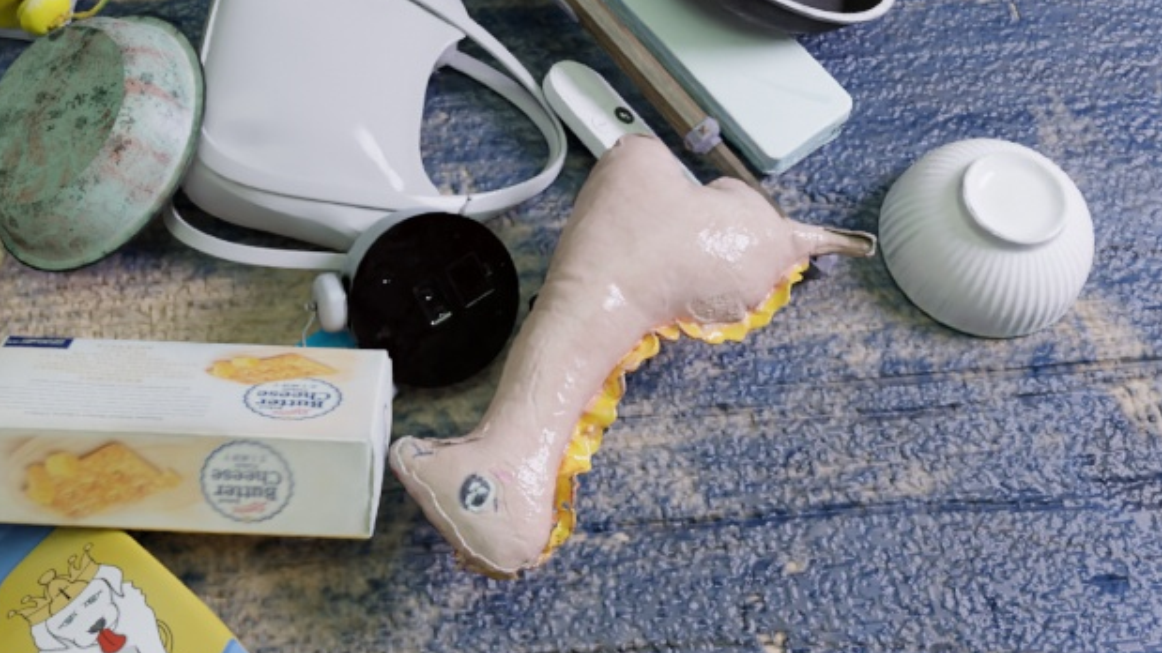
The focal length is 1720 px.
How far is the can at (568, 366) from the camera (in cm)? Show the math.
Endpoints: (619, 296), (529, 430)
Actual span ~ 8.7 cm
Apparent span = sqrt((619 - 529)**2 + (430 - 296)**2) = 161 px
Depth = focal length * actual span / apparent span = 1720 * 8.7 / 161 = 92.9 cm
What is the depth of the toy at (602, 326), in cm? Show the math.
Endpoints: (418, 506), (761, 191)
Actual span ~ 23.8 cm
Apparent span = sqrt((761 - 418)**2 + (506 - 191)**2) = 466 px
Depth = focal length * actual span / apparent span = 1720 * 23.8 / 466 = 87.8 cm
